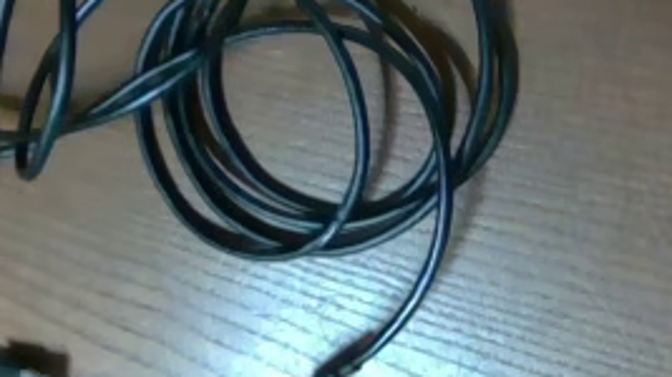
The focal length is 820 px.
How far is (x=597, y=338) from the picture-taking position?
256 mm

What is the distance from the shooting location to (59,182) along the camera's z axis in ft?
1.007

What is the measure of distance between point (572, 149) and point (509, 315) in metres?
0.056

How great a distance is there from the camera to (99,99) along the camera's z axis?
0.290 meters

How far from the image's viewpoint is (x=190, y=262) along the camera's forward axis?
11.59 inches

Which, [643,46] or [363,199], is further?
[363,199]

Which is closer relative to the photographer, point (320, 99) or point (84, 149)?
point (320, 99)

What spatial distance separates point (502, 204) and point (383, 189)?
0.126ft

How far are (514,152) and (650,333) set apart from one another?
0.228ft

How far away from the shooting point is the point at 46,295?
31.4 cm

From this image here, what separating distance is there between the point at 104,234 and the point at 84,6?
0.274 feet

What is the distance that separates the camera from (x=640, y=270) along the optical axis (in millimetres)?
250

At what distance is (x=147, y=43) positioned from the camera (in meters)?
0.281

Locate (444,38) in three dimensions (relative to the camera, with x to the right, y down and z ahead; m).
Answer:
(0.034, -0.047, 0.259)

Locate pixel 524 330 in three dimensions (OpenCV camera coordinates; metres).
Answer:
(0.060, 0.046, 0.262)

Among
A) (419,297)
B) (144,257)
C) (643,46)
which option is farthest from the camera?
(144,257)

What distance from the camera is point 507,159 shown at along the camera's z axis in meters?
0.258

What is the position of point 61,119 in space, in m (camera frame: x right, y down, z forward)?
(-0.097, -0.024, 0.286)

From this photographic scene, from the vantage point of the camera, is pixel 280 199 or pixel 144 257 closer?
pixel 280 199

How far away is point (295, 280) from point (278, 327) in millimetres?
19

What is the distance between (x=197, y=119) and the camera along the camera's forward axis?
0.285 metres

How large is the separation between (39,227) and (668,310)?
0.226m

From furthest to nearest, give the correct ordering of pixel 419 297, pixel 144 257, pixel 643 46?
pixel 144 257 > pixel 419 297 > pixel 643 46
